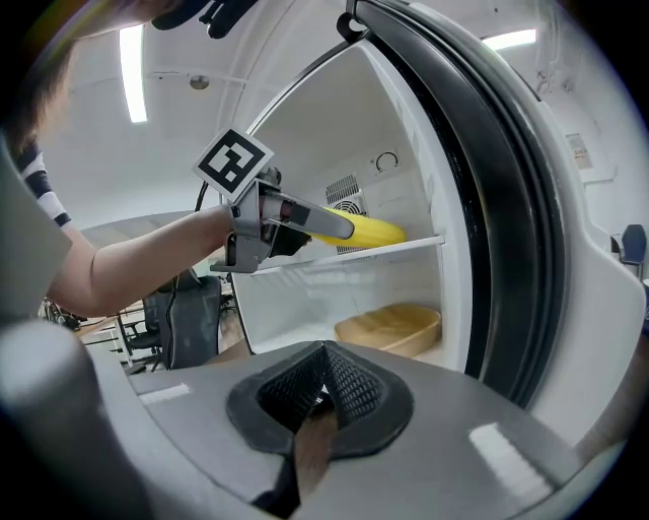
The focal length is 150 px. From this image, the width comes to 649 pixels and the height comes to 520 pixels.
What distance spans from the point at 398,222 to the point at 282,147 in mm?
284

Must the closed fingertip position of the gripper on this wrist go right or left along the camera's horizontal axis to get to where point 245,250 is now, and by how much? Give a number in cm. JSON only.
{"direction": "left", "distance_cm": 8.5}

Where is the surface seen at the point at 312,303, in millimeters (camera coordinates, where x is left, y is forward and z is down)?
(38, 469, 137)

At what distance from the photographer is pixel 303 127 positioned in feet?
0.746

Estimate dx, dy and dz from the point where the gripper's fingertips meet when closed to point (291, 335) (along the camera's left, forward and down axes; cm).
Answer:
(8.0, 26.4, 14.6)

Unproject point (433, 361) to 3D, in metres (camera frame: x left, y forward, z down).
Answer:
(-0.157, 0.170, 0.147)

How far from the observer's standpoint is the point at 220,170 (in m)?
0.120

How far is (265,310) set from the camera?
1.200 ft

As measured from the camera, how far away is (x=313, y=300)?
1.531 ft

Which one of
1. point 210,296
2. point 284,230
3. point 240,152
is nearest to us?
point 240,152

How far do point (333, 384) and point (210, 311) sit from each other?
0.786 metres

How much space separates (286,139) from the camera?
0.251 meters

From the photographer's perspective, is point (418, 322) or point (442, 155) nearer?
point (442, 155)

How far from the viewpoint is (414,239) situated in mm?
271

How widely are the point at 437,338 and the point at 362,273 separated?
0.207 meters

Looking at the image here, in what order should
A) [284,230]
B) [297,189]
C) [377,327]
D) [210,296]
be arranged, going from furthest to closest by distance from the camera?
[210,296] > [297,189] > [377,327] > [284,230]

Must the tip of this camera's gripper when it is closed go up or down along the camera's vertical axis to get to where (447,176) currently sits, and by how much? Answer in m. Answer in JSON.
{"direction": "up", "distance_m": 0.107}

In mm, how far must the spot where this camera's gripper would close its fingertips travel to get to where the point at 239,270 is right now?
123

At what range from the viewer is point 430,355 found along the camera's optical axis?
184 millimetres

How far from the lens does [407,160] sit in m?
0.255

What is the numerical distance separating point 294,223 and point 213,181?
94 millimetres

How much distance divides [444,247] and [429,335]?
0.531 ft

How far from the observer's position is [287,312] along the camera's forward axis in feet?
1.358

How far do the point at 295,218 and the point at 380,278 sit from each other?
0.246 metres

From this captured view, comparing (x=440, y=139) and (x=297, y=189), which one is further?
(x=297, y=189)

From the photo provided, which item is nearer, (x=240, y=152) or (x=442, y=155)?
(x=442, y=155)

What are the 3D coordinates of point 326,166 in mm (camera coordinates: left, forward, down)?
(-3, 358, -240)
